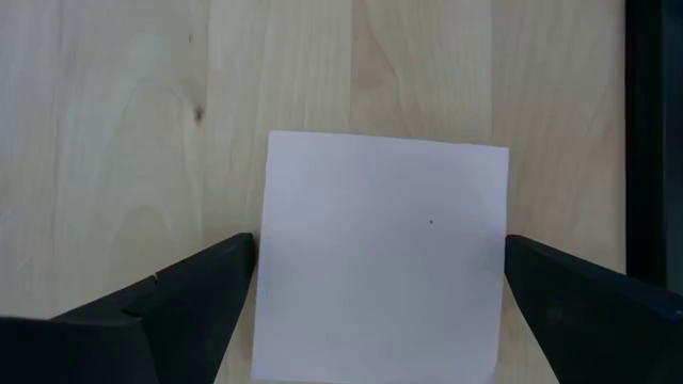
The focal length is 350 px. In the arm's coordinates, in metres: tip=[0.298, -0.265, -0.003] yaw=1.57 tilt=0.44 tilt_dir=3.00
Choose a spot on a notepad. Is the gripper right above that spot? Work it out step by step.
Notepad: at (382, 251)
Going straight down, the gripper lands at: (376, 255)
Gap right in the picture ≈ 0.000 m
Gap up in the picture ≈ 0.003 m
Picture right, in the arm's axes = (cos(yaw), sin(yaw)) = (cos(1.57), sin(1.57)) = (0.001, 1.000)
Picture up, in the arm's axes = (-sin(yaw), cos(yaw)) = (-1.000, 0.001)
Move = gap right × picture right + gap up × picture up = 0.000 × (0.001, 1.000) + 0.003 × (-1.000, 0.001) = (-0.003, 0.000) m
Goal = tip + move = (0.298, -0.265) + (-0.003, 0.000) = (0.295, -0.265) m
Distance to move = √((-0.003)² + 0.000²) = 0.003 m
Lined up (within 0.02 m)? 0.003 < 0.02, so yes
